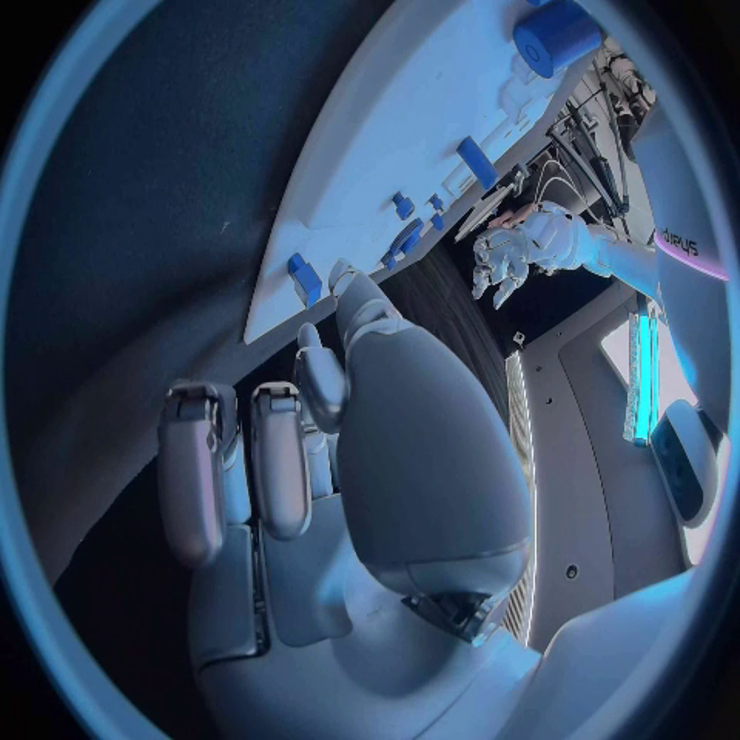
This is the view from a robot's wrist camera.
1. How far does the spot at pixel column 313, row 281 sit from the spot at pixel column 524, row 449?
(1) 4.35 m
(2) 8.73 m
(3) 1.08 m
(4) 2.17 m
(4)
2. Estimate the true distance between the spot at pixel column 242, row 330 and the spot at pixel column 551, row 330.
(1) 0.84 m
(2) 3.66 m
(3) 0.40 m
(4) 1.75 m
(2)
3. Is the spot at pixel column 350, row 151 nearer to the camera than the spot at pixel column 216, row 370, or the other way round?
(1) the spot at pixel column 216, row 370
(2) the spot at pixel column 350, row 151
(2)
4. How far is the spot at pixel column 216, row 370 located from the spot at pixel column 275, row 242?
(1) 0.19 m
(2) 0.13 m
(2)
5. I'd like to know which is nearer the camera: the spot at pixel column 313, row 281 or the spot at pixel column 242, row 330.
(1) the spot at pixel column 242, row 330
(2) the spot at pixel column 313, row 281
(2)
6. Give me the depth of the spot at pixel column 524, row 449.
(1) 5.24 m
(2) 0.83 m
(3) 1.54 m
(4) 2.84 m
(3)
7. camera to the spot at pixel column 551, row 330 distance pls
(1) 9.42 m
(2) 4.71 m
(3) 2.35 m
(3)
